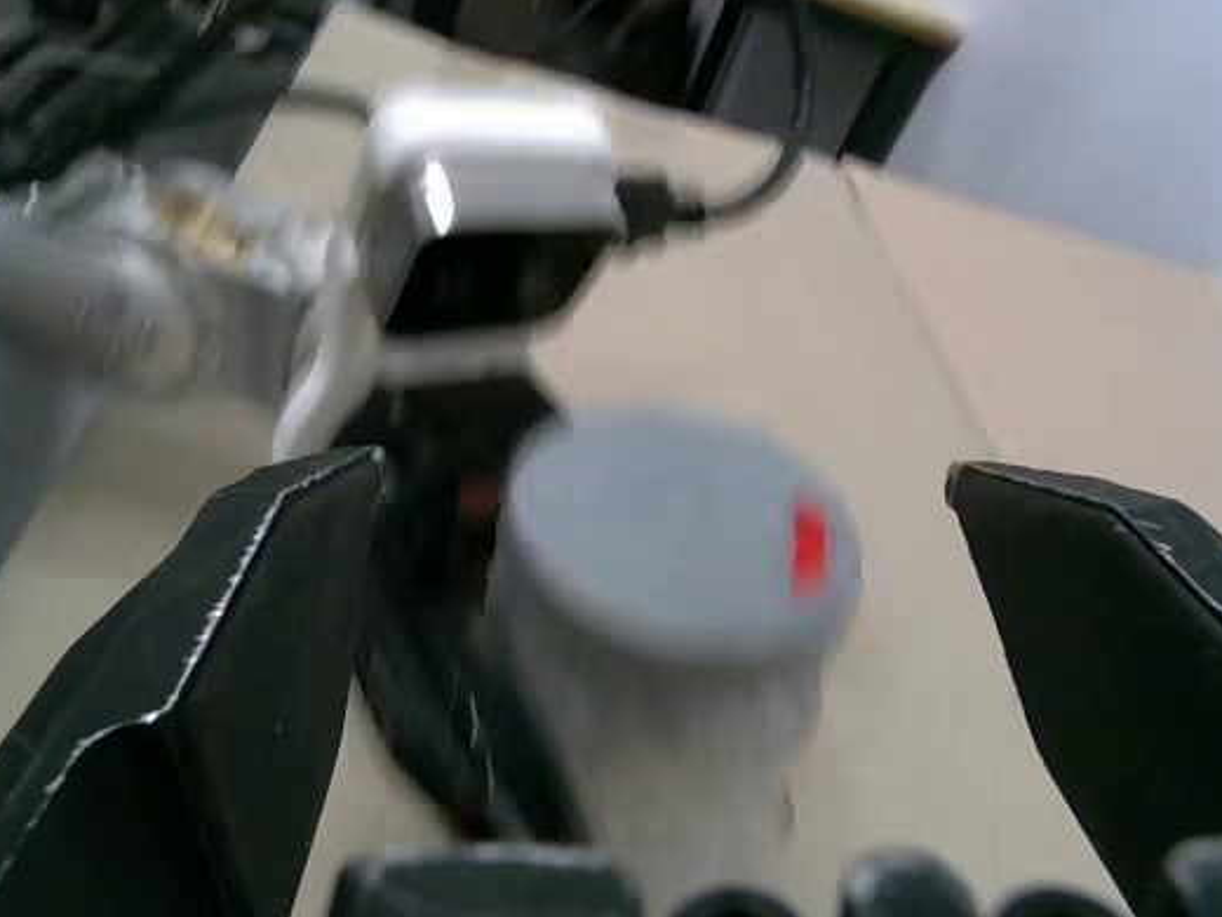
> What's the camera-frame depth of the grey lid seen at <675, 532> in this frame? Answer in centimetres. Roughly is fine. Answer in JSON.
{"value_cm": 12}
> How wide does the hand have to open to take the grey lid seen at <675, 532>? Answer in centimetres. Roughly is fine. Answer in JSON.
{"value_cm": 5}
